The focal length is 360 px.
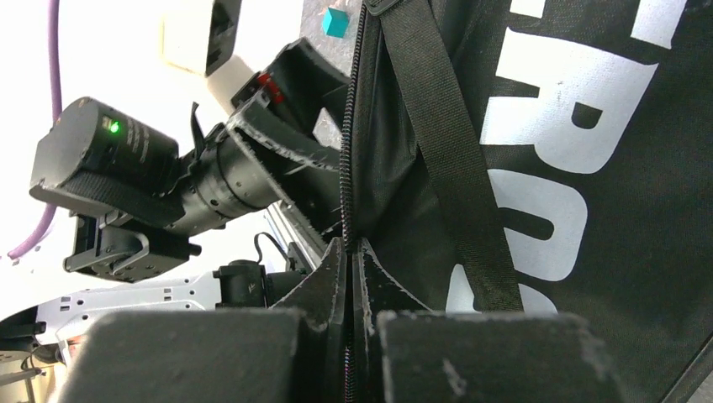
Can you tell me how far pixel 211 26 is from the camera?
0.601 ft

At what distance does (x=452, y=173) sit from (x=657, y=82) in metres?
0.11

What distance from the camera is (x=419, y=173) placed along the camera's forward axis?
0.17 metres

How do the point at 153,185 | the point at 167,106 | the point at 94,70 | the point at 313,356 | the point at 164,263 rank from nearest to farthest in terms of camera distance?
the point at 313,356, the point at 153,185, the point at 164,263, the point at 94,70, the point at 167,106

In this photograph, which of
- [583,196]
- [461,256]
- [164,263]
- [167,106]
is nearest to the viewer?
[461,256]

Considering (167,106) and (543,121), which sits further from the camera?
(167,106)

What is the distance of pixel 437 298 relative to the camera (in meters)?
0.18

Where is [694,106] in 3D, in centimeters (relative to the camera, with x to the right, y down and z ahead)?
(15.5, -4.4, 16.5)

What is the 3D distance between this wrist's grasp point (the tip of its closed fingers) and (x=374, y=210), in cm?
1.9

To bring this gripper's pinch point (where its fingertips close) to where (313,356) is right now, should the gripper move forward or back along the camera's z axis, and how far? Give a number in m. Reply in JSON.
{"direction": "back", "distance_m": 0.106}

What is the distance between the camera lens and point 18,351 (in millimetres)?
386

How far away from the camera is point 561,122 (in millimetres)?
182

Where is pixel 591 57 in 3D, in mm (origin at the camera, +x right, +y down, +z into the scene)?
(115, -70, 174)

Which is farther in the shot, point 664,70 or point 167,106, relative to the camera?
point 167,106

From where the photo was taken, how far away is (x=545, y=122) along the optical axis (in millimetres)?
183

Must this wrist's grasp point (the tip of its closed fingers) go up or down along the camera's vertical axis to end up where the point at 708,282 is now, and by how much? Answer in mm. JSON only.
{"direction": "down", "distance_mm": 19}

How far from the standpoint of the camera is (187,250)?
0.29 metres

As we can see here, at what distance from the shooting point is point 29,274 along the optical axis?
11.73 inches

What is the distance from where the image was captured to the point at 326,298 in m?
0.08

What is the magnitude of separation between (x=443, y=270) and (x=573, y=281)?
79mm

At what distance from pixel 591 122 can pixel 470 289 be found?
10.4 cm

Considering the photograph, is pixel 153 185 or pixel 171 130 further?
pixel 171 130

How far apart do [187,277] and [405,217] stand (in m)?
0.42

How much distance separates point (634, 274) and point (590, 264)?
1.9cm

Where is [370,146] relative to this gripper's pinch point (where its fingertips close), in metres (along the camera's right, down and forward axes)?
(0.008, -0.040, 0.001)

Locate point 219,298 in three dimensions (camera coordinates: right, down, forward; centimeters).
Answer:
(-18.6, 13.2, 49.9)

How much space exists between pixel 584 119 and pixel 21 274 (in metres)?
0.42
